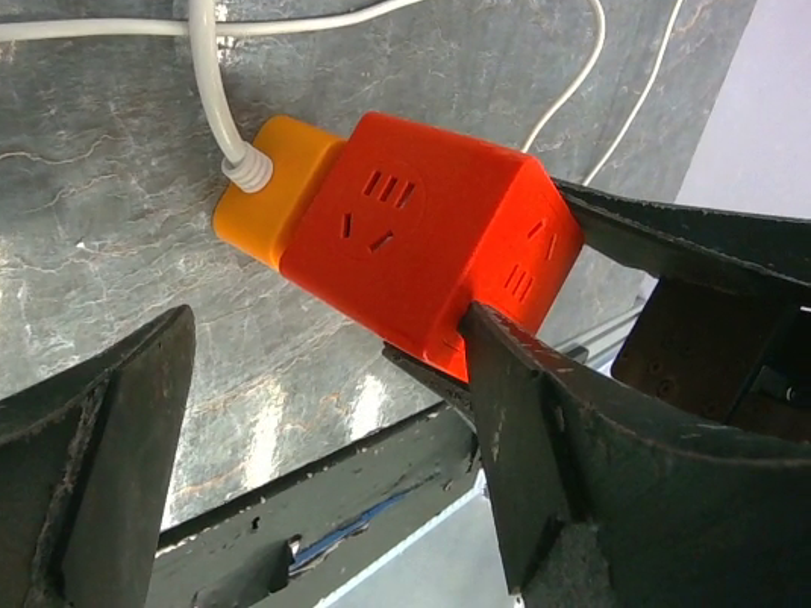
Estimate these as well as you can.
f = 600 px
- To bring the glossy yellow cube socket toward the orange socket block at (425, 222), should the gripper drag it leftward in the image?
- no
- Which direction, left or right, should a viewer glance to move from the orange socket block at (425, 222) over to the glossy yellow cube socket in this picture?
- left
